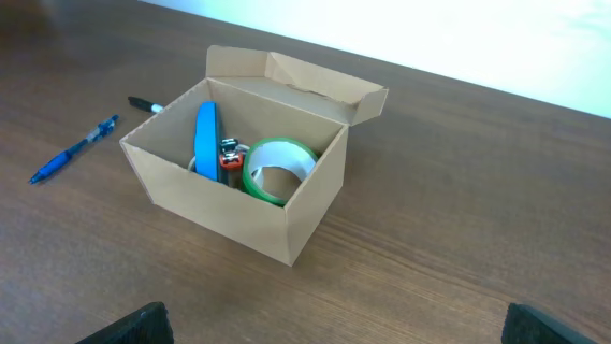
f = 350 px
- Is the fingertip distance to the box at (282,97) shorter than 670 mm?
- Yes
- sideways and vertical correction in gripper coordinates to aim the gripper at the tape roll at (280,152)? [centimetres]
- Left 7.3 cm, down 5.7 cm
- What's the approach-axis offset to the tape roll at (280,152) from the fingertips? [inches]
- 12.8 in
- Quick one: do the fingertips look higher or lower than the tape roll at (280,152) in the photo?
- Lower
